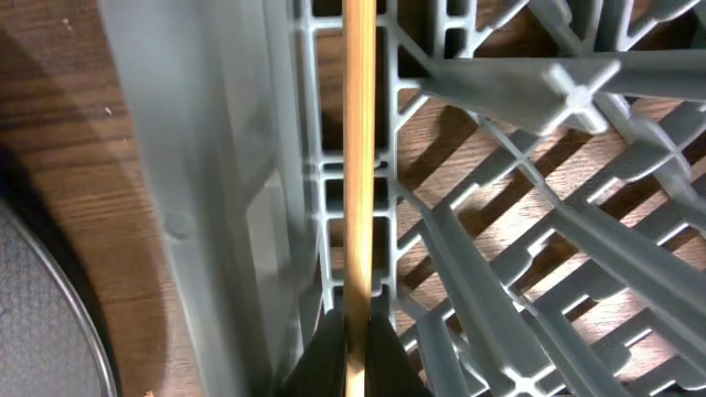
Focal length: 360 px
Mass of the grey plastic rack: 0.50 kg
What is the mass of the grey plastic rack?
0.50 kg
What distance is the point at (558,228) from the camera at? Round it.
~14 cm
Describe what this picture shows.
A close-up view of a thin light-wood stick held by a dark gripper above a grey plastic rack with an open lattice, with part of a round-edged grey object at the lower left.
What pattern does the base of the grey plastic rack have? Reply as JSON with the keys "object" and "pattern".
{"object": "grey plastic rack", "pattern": "open lattice of crossing bars"}
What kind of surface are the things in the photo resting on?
A brown wood-grain surface
